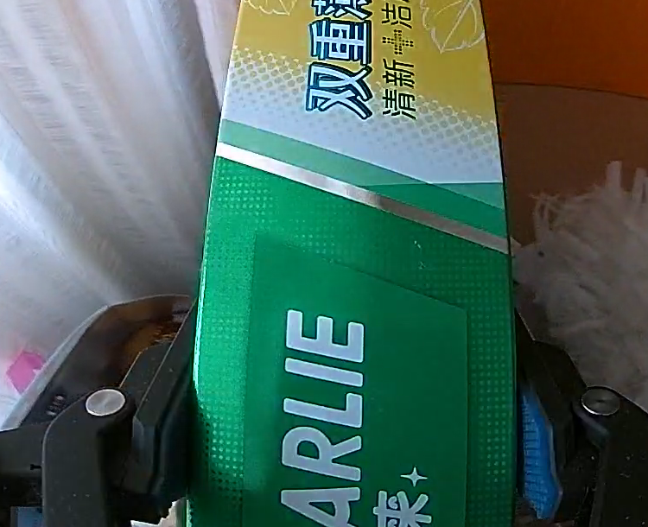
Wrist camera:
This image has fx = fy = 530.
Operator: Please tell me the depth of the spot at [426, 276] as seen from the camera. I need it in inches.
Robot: Approximately 3.5 inches.
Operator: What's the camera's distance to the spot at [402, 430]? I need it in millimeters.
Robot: Roughly 83 millimeters.
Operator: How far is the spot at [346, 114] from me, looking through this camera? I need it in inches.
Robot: 3.8 inches.
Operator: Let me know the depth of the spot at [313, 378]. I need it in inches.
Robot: Approximately 3.4 inches.
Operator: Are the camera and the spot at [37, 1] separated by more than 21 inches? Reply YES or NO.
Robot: NO
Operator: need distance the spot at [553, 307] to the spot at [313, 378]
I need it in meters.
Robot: Around 0.118 meters.
